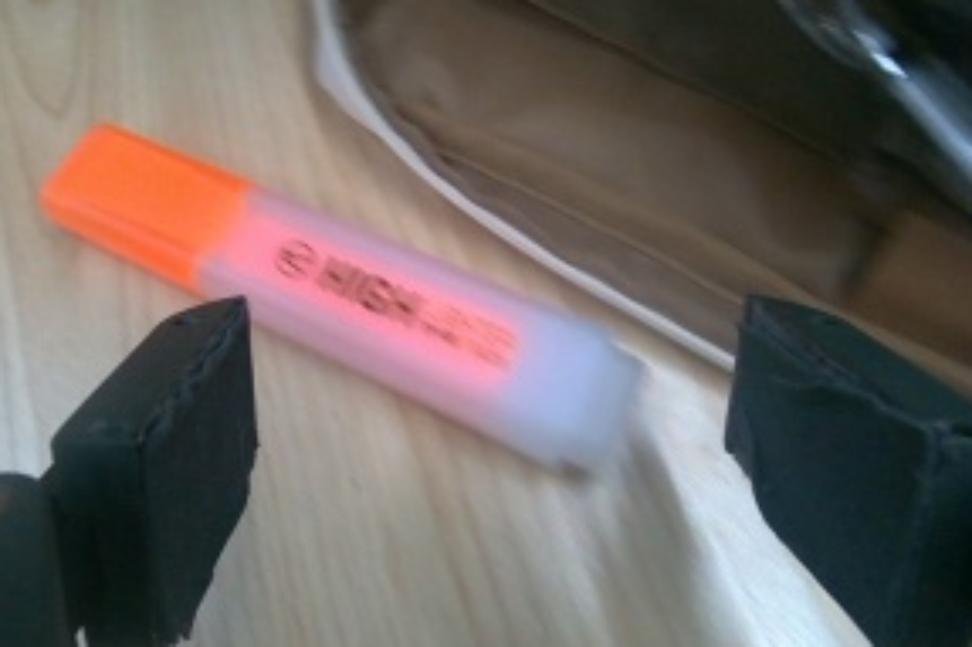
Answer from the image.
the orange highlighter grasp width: 2.2 cm
